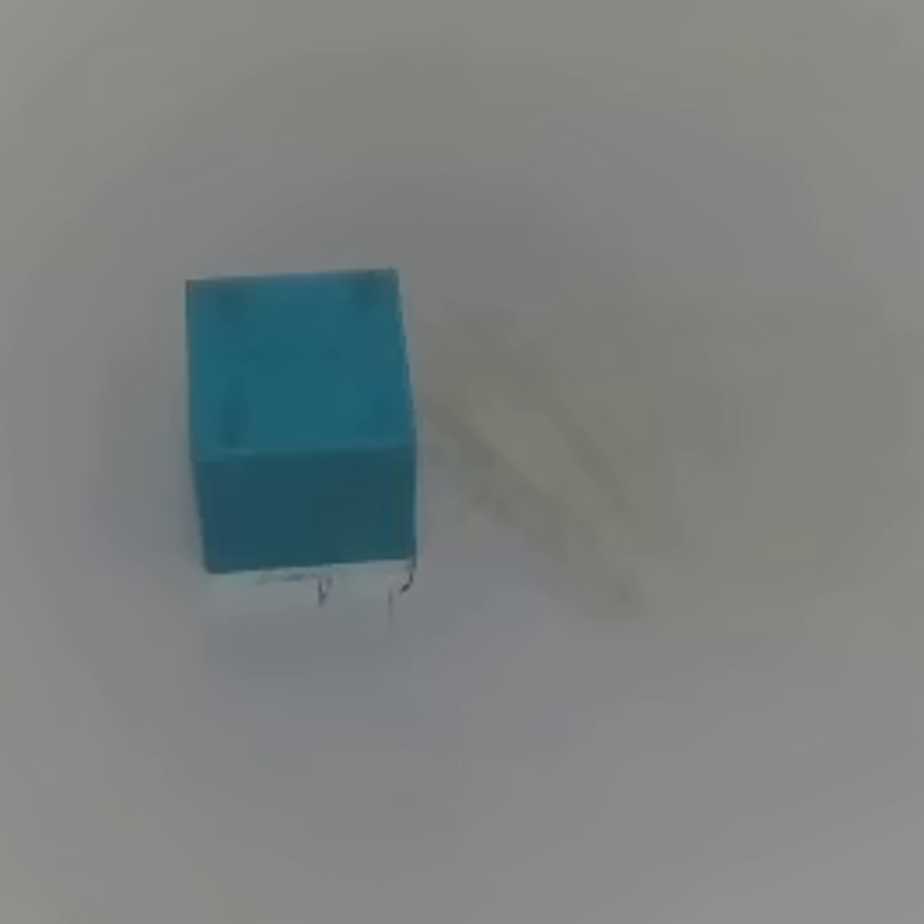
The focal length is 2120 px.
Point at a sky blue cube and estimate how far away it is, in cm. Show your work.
Location: (299, 362)
Edges: (294, 278), (310, 564)
Size in the image = √((310 - 294)² + (564 - 278)²) = 286 px
Actual size ≈ 5.2 cm
Distance from the camera = focal length × actual size / size in the image = 2120 × 5.2 / 286 = 38.5 cm
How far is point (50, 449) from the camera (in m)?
0.405
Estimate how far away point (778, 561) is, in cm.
39.8
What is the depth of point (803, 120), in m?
0.461
